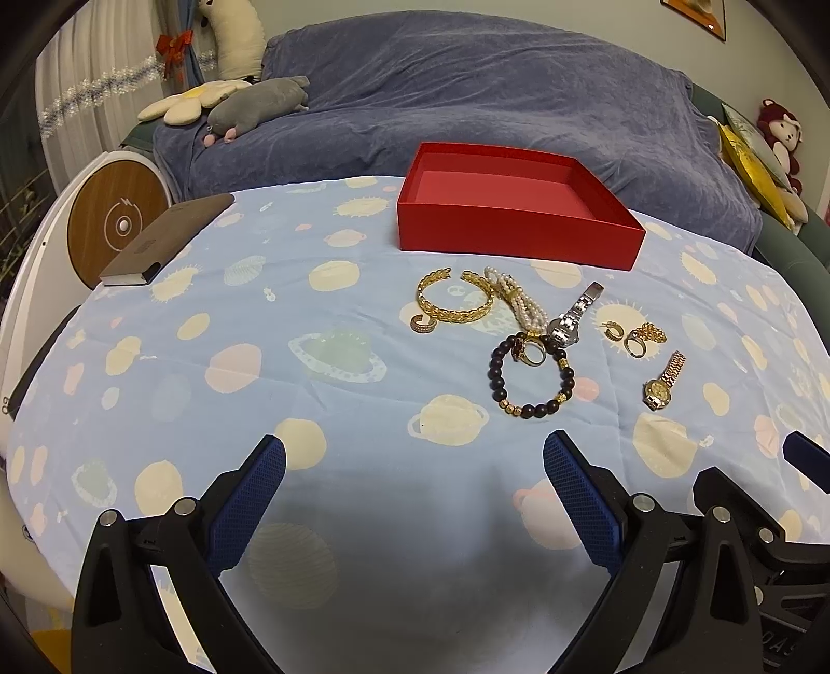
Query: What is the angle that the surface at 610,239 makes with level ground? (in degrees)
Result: 88°
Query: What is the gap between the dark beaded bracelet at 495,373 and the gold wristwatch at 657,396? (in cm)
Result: 5.9cm
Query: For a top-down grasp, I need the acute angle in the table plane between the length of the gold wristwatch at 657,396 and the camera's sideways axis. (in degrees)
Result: 29°
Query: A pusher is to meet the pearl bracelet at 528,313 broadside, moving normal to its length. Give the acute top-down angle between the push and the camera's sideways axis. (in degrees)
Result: 19°
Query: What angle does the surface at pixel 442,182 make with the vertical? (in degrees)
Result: 87°
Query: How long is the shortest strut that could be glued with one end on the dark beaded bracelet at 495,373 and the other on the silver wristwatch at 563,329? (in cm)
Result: 1.6cm
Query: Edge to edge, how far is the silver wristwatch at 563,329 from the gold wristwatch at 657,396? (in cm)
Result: 6.2cm
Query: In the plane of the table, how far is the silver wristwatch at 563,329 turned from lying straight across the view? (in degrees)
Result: 38°
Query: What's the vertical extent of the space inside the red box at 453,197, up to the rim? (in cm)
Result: 4.8cm
